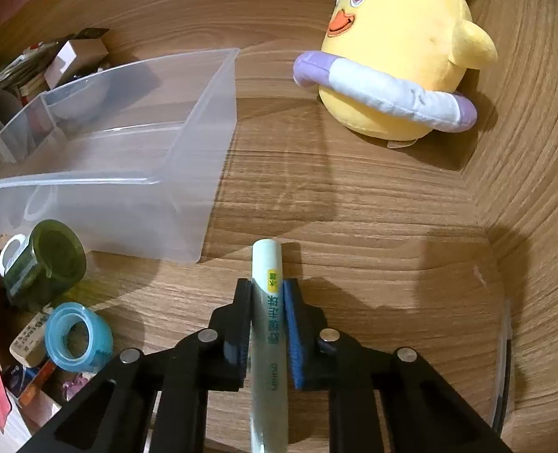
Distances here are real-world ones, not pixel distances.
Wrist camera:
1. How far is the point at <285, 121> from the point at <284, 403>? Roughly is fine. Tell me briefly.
About 0.22 m apart.
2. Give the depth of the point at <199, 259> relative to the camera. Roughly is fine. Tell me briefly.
0.14 m.
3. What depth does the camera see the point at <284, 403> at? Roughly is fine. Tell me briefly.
Depth: 0.09 m.
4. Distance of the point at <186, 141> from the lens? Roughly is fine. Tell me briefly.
0.10 m, roughly.
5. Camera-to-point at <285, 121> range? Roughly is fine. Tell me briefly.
It's 0.23 m away.
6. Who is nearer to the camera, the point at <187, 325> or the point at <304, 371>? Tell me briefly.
Should be the point at <304, 371>.
